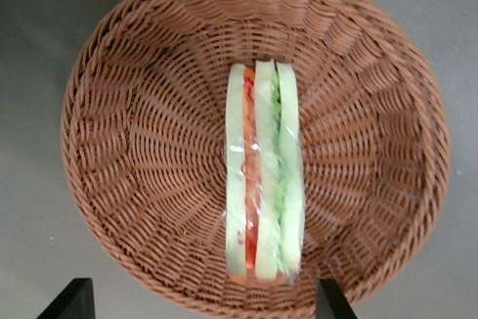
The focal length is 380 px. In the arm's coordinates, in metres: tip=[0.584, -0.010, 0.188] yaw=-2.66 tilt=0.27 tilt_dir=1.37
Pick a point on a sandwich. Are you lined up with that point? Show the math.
Sandwich: pixel (260, 187)
Going straight down, the gripper lands at: (237, 200)
Gap right in the picture ≈ 0.014 m
Gap up in the picture ≈ 0.006 m
Picture right, in the arm's axes = (cos(yaw), sin(yaw)) = (cos(-2.66), sin(-2.66)) = (-0.886, -0.463)
Picture up, in the arm's axes = (-sin(yaw), cos(yaw)) = (0.463, -0.886)
Move = gap right · picture right + gap up · picture up = 0.014 · (-0.886, -0.463) + 0.006 · (0.463, -0.886) = (-0.010, -0.012) m
New position = tip + move = (0.584, -0.010) + (-0.010, -0.012) = (0.574, -0.022) m
Length of the move = √((-0.010)² + (-0.012)²) = 0.016 m
Lined up (within 0.02 m)? 0.016 < 0.02, so yes
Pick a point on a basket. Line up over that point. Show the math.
Basket: pixel (147, 119)
Going straight down, the gripper lands at: (237, 200)
Gap right in the picture ≈ -0.093 m
Gap up in the picture ≈ 0.024 m
Picture right, in the arm's axes = (cos(yaw), sin(yaw)) = (cos(-2.66), sin(-2.66)) = (-0.886, -0.463)
Picture up, in the arm's axes = (-sin(yaw), cos(yaw)) = (0.463, -0.886)
Move = gap right · picture right + gap up · picture up = -0.093 · (-0.886, -0.463) + 0.024 · (0.463, -0.886) = (0.094, 0.022) m
New position = tip + move = (0.584, -0.010) + (0.094, 0.022) = (0.678, 0.012) m
Length of the move = √(0.094² + 0.022²) = 0.097 m
Already lined up (within 0.02 m)? 0.097 ≥ 0.02, so no
